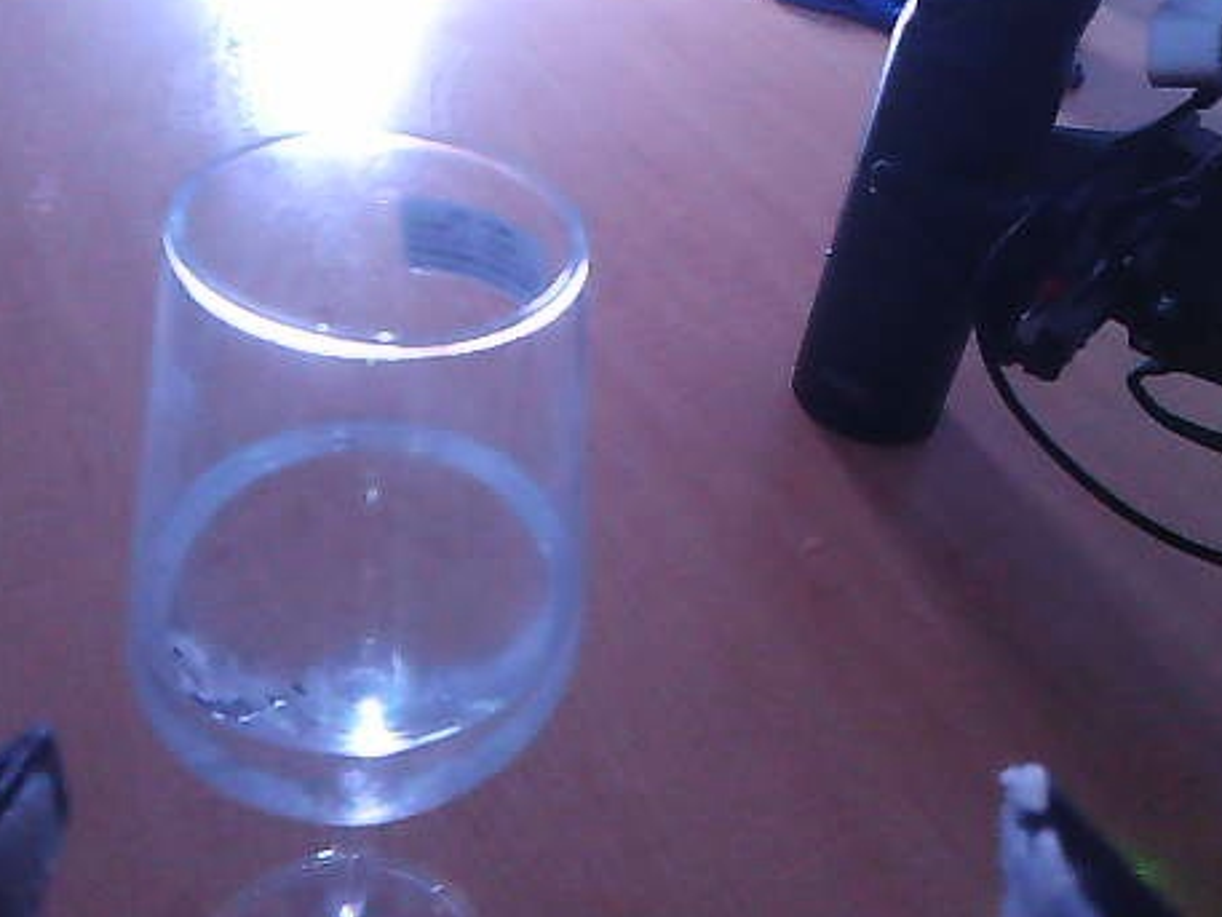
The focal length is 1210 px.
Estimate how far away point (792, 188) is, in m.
0.660
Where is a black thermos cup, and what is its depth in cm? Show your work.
Location: (993, 20)
Edge pixels: (861, 155), (1019, 205)
Size in the image = sqrt((1019 - 861)^2 + (205 - 155)^2) = 166 px
Real size ≈ 5.8 cm
Distance = focal length * real size / size in the image = 1210 * 5.8 / 166 = 42.3 cm
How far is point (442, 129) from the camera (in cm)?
65.6
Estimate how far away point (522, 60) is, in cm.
73.9
